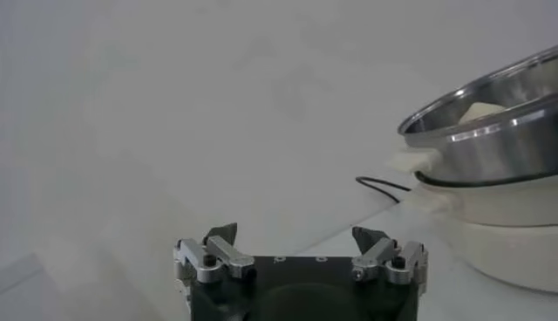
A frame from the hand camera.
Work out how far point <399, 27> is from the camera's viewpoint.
approximately 26.3 inches

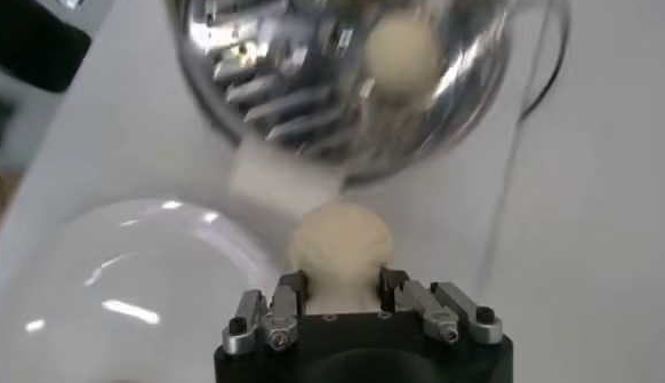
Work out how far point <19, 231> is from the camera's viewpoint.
approximately 16.2 inches

